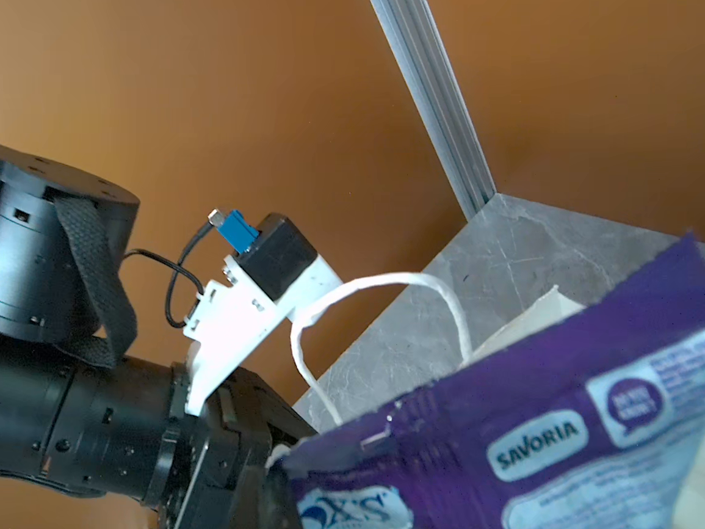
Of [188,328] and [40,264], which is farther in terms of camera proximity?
[188,328]

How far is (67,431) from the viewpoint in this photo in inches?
5.80

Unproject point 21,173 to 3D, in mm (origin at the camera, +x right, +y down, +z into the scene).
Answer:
(-116, -30, 122)

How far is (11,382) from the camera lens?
0.458ft

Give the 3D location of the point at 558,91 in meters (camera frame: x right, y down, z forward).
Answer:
(0.219, -0.182, 0.515)

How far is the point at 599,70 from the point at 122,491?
52.7cm

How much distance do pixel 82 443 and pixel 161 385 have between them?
0.039m

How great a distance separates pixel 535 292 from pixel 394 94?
307 mm

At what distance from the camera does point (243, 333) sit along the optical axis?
0.182 meters

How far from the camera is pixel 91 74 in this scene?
1.234ft

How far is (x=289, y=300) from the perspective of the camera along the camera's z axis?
18.8 centimetres

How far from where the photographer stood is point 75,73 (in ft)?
1.205

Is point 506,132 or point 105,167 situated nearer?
point 105,167

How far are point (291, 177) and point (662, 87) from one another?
1.233 ft

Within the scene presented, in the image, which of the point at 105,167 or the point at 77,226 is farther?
the point at 105,167

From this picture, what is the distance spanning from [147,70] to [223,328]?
356 mm

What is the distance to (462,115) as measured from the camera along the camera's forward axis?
0.638m

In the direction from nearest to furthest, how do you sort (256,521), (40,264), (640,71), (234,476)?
(256,521) < (40,264) < (234,476) < (640,71)

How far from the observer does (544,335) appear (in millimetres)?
97

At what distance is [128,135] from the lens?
41.5cm

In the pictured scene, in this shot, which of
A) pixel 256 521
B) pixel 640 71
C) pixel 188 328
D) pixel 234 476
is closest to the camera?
pixel 256 521

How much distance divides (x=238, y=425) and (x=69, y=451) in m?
0.070

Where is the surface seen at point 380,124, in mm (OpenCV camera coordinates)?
(33, -187, 602)
